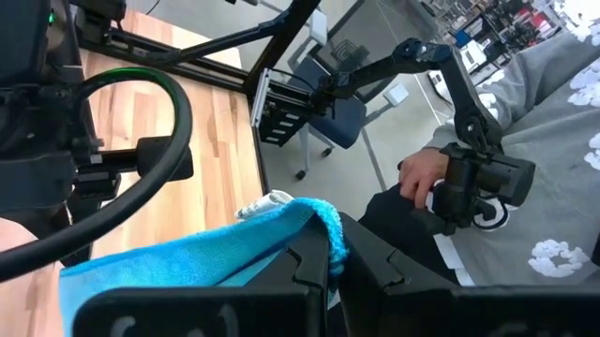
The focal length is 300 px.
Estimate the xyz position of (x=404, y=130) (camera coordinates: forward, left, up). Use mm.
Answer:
(3311, -1114, 448)

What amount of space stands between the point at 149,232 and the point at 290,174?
4.773ft

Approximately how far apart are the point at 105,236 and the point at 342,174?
1.915 meters

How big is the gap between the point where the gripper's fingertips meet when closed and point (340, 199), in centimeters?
205.6

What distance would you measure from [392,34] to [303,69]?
1.700 feet

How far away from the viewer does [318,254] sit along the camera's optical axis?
7.2 cm

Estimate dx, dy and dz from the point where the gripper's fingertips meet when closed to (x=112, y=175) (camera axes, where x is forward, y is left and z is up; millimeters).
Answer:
(114, 152, 16)

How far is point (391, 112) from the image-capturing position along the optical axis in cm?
335.0

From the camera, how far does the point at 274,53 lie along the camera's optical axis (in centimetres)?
73.4

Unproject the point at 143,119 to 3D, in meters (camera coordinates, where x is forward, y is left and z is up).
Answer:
(0.619, 0.325, 0.107)

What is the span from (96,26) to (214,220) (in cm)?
44.8

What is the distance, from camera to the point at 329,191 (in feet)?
6.902

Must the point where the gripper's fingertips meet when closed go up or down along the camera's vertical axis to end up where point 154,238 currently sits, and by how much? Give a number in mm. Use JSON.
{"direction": "down", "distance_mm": 96}

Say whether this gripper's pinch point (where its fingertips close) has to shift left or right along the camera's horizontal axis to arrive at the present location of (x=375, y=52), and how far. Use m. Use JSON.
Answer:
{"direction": "right", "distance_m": 0.409}

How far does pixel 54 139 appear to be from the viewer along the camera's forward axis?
0.529 feet

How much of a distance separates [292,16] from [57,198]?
608 millimetres

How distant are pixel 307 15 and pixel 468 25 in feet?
15.211

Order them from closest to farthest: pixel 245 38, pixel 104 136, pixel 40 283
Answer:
pixel 40 283 < pixel 104 136 < pixel 245 38

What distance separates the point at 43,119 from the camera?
0.169 meters

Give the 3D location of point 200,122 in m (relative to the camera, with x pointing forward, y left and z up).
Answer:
(0.697, 0.236, 0.114)

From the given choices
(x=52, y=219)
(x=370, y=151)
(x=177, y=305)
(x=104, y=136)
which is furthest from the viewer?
(x=370, y=151)

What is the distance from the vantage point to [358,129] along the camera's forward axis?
1.740m

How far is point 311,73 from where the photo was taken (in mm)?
1755

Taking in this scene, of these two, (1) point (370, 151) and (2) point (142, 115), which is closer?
(2) point (142, 115)

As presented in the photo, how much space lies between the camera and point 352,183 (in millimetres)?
2310

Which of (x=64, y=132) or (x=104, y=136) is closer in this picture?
(x=64, y=132)

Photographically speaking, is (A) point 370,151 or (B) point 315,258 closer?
(B) point 315,258
